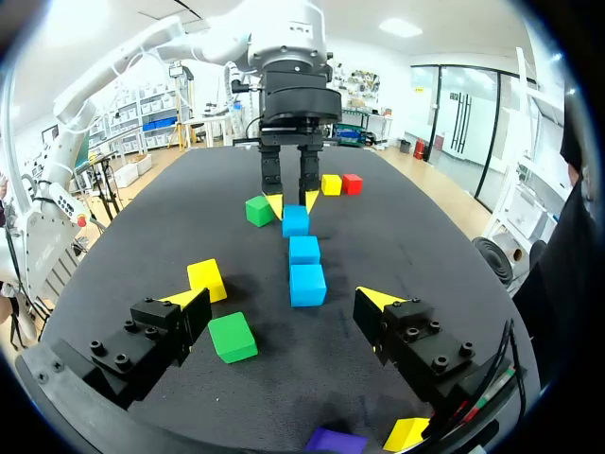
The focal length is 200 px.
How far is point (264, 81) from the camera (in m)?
0.174
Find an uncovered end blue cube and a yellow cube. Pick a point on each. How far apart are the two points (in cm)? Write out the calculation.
Uncovered end blue cube: at (307, 283), depth ≈ 16.8 cm
Yellow cube: at (204, 276), depth ≈ 16.5 cm
Offset in the image plane ≈ 9.3 cm
Depth offset = 16.8 − 16.5 = 0.3 cm
Total distance = √(offset in the image plane² + depth offset²) = √(9.3² + 0.3²) = 9.3 cm
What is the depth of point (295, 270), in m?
0.180
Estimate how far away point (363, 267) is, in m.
0.223
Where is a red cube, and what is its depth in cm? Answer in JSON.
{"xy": [352, 182], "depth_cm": 36.0}
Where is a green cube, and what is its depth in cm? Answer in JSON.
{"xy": [232, 336], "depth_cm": 12.3}
